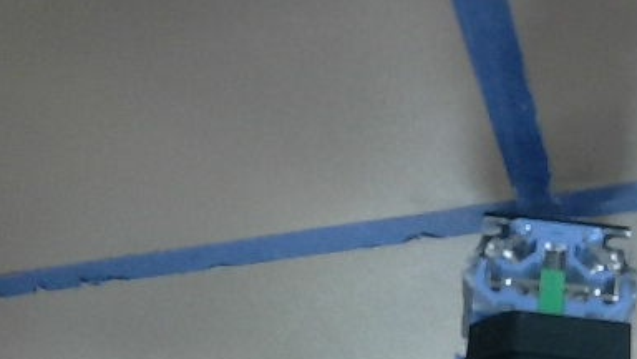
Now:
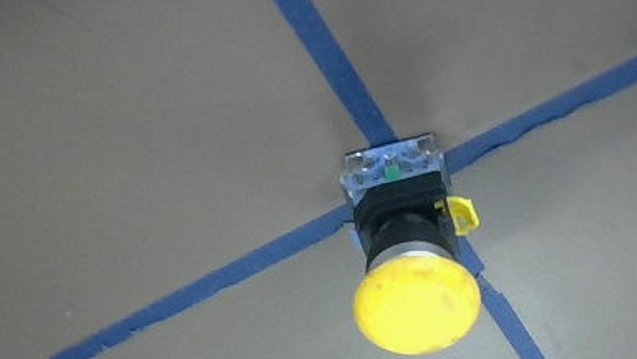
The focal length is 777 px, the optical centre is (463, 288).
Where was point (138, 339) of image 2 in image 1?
[89, 290]
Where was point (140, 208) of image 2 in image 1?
[115, 143]
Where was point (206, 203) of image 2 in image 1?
[220, 162]
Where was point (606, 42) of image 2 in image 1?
out of view
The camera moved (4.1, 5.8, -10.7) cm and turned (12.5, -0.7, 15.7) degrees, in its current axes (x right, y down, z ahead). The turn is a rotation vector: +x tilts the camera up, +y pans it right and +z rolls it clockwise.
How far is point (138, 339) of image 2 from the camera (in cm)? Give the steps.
Match in image 1: (89, 290)
Lens distortion: small
Without the rotation = (89, 290) rotated by (-12.5, 0.7, -15.7) degrees = (125, 565)
Parallax in y = 565 − 339 = 226 px
Pixels from centre = 565 − 288 = 277 px
Depth = (focal length × move down − pixels from centre × move ahead) / parallax = (777 × 5.8 − 277 × (-10.7)) / 226 = (4506.6 − (-2963.9)) / 226 = 7470.5 / 226 = 33.1 cm
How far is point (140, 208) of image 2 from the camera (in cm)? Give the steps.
Match in image 1: (115, 143)
Lens distortion: small
Without the rotation = (115, 143) rotated by (-12.5, 0.7, -15.7) degrees = (124, 409)
Parallax in y = 409 − 208 = 201 px
Pixels from centre = 409 − 288 = 121 px
Depth = (focal length × move down − pixels from centre × move ahead) / parallax = (777 × 5.8 − 121 × (-10.7)) / 201 = (4506.6 − (-1294.7)) / 201 = 5801.3 / 201 = 28.9 cm
